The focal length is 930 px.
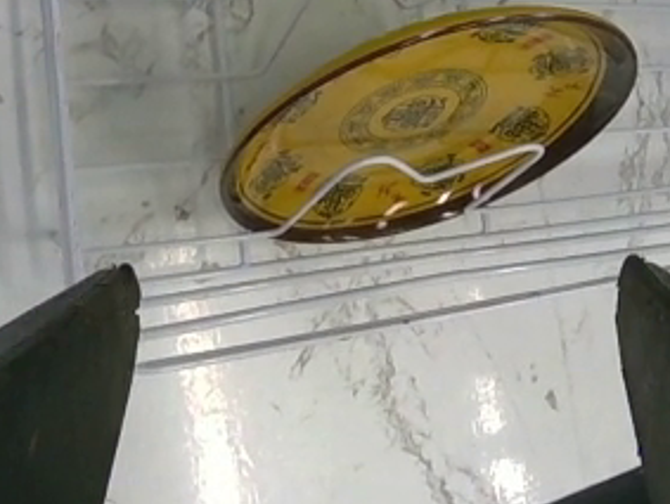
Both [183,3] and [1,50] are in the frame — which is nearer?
[1,50]

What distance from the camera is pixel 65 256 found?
341 mm

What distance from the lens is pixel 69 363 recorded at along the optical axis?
0.392ft

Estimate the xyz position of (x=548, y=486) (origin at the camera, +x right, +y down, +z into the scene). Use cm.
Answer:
(10.1, 11.0, 44.3)

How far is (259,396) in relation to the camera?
0.38 m

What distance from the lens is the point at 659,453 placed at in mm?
125

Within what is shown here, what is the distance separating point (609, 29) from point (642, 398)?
17.7cm

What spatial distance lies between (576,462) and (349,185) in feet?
0.64

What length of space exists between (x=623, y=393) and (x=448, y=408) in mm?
104

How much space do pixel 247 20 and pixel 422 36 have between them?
0.13 metres

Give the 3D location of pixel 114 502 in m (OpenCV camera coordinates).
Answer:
(-0.080, 0.091, 0.354)

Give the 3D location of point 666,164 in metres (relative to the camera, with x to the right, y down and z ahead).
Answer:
(0.174, -0.046, 0.476)

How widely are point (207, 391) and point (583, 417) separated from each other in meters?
0.19

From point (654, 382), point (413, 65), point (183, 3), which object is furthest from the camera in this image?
point (183, 3)

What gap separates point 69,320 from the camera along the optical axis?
0.12 metres

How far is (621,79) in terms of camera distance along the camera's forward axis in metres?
0.32

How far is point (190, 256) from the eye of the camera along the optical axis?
1.196 ft

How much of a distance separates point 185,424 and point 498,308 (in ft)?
0.50

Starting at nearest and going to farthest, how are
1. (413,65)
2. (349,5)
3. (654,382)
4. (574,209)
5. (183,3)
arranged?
(654,382) < (413,65) < (183,3) < (349,5) < (574,209)

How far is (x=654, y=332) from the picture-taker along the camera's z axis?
0.411ft

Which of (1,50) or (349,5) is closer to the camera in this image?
(1,50)

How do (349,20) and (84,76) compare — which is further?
(349,20)

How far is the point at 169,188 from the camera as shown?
360mm
